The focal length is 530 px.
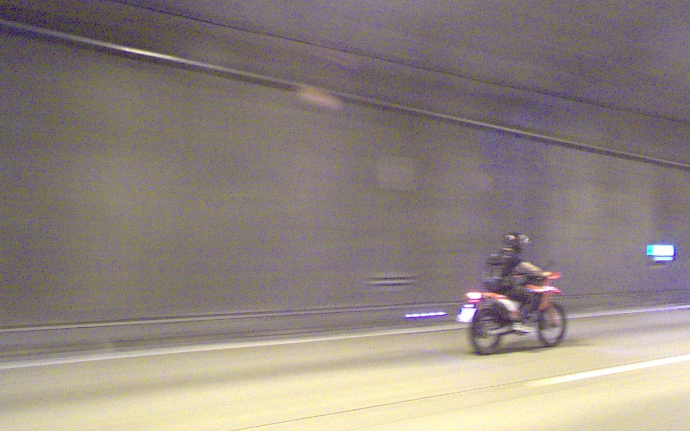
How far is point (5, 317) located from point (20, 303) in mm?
269

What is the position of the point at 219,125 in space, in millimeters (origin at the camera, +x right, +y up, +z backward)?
(-2261, 1554, -9501)

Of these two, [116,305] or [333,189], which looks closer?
[116,305]

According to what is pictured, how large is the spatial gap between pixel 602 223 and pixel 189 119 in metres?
12.3

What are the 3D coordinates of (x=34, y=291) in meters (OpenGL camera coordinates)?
(-4.75, -1.12, -7.84)

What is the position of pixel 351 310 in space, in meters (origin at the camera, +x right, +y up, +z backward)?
(0.12, -1.87, -10.62)

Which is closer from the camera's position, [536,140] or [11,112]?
[11,112]

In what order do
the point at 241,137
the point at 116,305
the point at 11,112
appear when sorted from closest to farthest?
the point at 11,112 < the point at 116,305 < the point at 241,137

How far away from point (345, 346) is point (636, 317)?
24.4 feet

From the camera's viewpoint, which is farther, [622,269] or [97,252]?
[622,269]

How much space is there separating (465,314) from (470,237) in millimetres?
5759

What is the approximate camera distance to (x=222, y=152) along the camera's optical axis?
31.2ft

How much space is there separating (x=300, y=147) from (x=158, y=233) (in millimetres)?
3174

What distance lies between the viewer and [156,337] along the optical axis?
25.6 ft

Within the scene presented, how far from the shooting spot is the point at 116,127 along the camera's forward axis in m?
8.51

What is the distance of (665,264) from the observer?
17802 mm

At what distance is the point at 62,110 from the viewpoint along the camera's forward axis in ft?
26.7

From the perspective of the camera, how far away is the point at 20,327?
766 cm

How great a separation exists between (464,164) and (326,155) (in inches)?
151

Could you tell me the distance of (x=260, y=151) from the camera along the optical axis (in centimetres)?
998

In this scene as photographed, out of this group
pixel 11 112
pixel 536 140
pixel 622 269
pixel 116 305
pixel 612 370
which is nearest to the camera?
pixel 612 370

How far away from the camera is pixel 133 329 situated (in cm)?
826

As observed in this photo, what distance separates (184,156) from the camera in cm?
910
